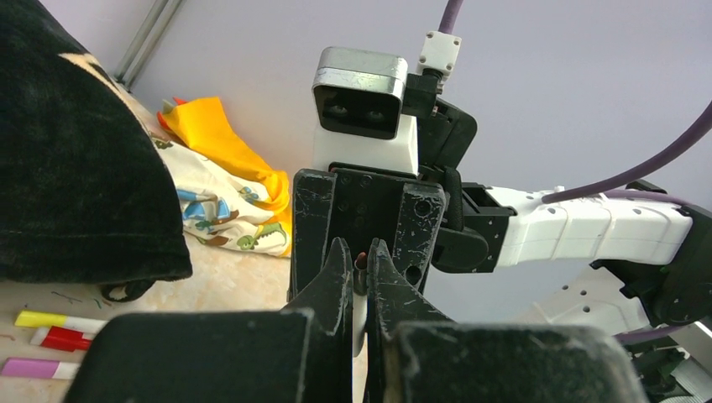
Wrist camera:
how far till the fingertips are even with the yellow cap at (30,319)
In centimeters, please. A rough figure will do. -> About 3 centimeters along the axis.
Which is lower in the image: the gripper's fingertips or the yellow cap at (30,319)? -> In the image, the yellow cap at (30,319) appears lower than the gripper's fingertips.
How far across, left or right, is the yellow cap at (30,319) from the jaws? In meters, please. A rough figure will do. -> 0.26 meters to the left, roughly.
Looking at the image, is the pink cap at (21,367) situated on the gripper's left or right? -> Looks like left.
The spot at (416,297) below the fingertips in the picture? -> Yes.
